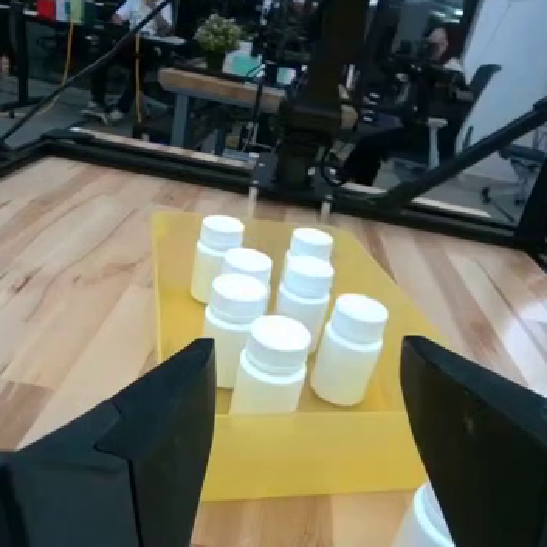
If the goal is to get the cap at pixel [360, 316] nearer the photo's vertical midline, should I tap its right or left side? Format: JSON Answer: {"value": "right"}
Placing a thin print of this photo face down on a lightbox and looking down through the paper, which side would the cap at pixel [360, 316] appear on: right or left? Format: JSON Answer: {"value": "left"}
